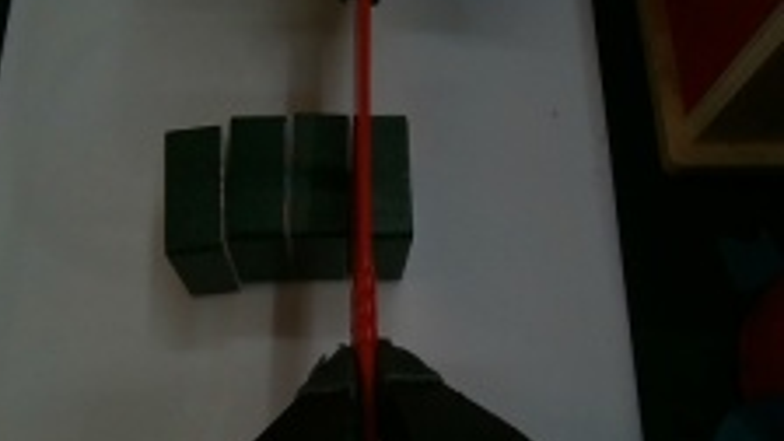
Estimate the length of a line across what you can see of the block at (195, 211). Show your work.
True size ≈ 1.8 cm
Endpoints: (165, 215), (217, 209)
Apparent size = √((217 - 165)² + (215 - 209)²) = 52 px
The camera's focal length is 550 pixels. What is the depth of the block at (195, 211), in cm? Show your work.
Distance from the camera = focal length · true size / apparent size = 550 · 1.8 / 52 = 19.0 cm
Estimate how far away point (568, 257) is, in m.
0.231
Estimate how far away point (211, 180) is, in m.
0.193
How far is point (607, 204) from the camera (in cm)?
23.7
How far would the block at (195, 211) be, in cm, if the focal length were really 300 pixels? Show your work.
Distance from the camera = focal length · true size / apparent size = 300 · 1.8 / 52 = 10.4 cm
